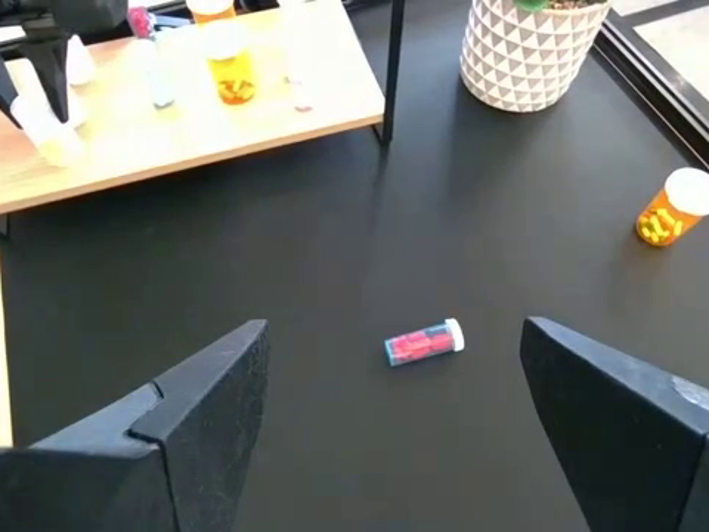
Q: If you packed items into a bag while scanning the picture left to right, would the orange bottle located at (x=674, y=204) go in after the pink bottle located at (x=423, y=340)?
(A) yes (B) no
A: A
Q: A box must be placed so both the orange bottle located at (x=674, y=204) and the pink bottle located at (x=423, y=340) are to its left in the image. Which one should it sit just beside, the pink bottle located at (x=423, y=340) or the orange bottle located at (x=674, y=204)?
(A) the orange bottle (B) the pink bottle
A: A
